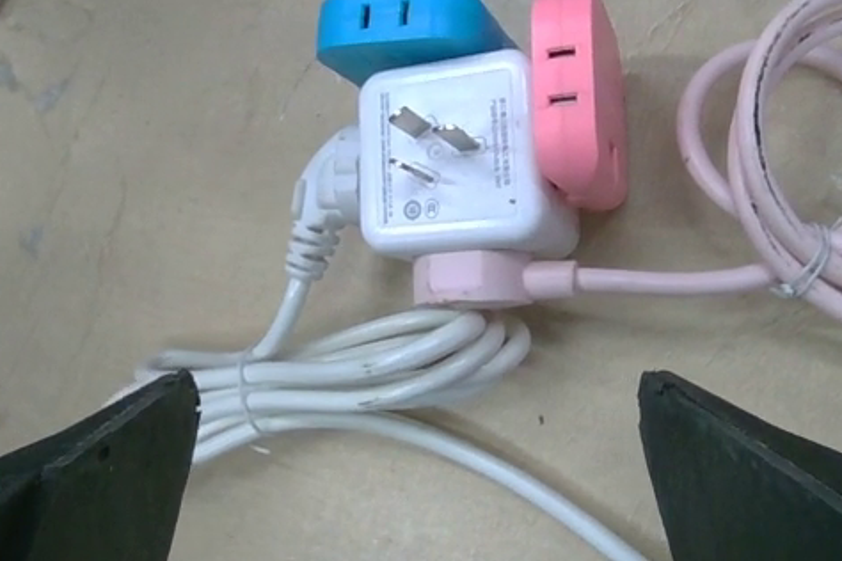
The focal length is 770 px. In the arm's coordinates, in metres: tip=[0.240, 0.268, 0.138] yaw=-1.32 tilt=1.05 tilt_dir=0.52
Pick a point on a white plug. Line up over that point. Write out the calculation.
White plug: pixel (459, 194)
Going straight down, the gripper lands at: (574, 385)
Gap right in the image ≈ -0.015 m
Gap up in the image ≈ 0.053 m
Image right, in the arm's axes = (cos(yaw), sin(yaw)) = (cos(-1.32), sin(-1.32)) = (0.248, -0.969)
Image up, in the arm's axes = (-sin(yaw), cos(yaw)) = (0.969, 0.248)
Move = gap right * image right + gap up * image up = -0.015 * (0.248, -0.969) + 0.053 * (0.969, 0.248) = (0.048, 0.028) m
Goal = tip + move = (0.240, 0.268) + (0.048, 0.028) = (0.288, 0.296) m
Length of the move = sqrt(0.048^2 + 0.028^2) = 0.056 m
Lined up already (within 0.02 m)? 0.056 >= 0.02, so no
